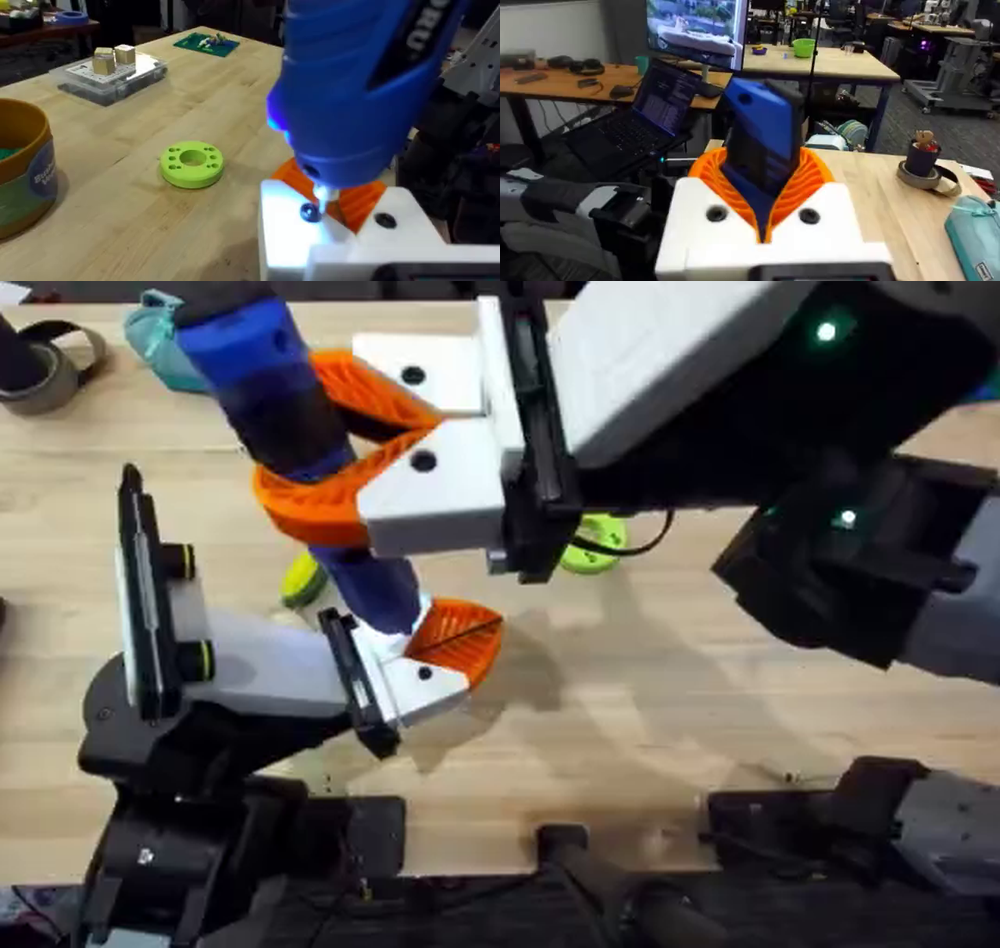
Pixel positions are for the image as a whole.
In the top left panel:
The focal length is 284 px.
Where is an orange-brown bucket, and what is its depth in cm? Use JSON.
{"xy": [19, 176], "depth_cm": 26.9}
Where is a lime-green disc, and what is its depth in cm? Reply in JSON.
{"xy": [191, 162], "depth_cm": 41.8}
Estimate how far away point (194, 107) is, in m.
0.564
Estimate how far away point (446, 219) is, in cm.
39.7
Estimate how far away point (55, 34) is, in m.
1.140
